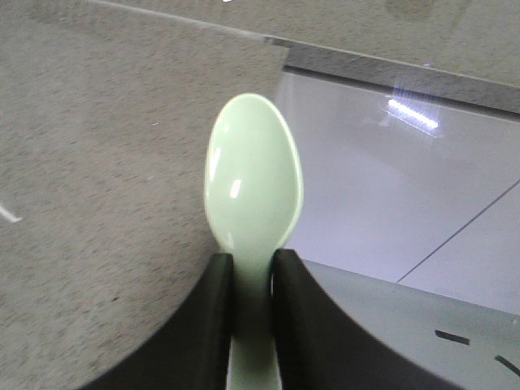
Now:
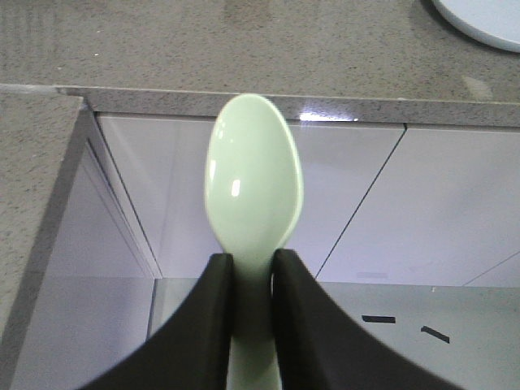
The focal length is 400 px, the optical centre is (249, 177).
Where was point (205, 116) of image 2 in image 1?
[382, 86]
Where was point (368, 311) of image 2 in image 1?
[442, 327]
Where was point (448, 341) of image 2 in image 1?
out of view
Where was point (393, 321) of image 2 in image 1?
[467, 343]
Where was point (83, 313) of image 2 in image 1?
hidden
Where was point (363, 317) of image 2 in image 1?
[436, 331]
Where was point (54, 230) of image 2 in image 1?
hidden
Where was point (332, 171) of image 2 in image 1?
[478, 166]
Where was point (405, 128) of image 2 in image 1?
out of view
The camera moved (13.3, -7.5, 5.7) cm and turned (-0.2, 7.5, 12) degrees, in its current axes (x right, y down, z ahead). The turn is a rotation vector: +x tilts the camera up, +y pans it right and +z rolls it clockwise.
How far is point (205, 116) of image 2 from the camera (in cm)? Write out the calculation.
In image 1: (382, 86)
Lens distortion: small
Without the rotation = (382, 86) rotated by (0.2, -7.5, -12) degrees = (305, 68)
Disparity in x = 305 − 205 = 100 px
Pixels from centre = 305 − 249 = 56 px
Depth = (focal length × move right − pixels from centre × move ahead) / disparity = (400 × 13.3 − 56 × 5.7) / 100 = (5320 − 319.2) / 100 = 5000.8 / 100 = 50.0 cm
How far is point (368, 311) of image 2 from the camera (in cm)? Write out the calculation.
In image 1: (442, 327)
Lens distortion: small
Without the rotation = (442, 327) rotated by (0.2, -7.5, -12) degrees = (406, 281)
Disparity in x = 406 − 368 = 38 px
Pixels from centre = 406 − 249 = 157 px
Depth = (focal length × move right − pixels from centre × move ahead) / disparity = (400 × 13.3 − 157 × 5.7) / 38 = (5320 − 894.9) / 38 = 4425.1 / 38 = 116.5 cm
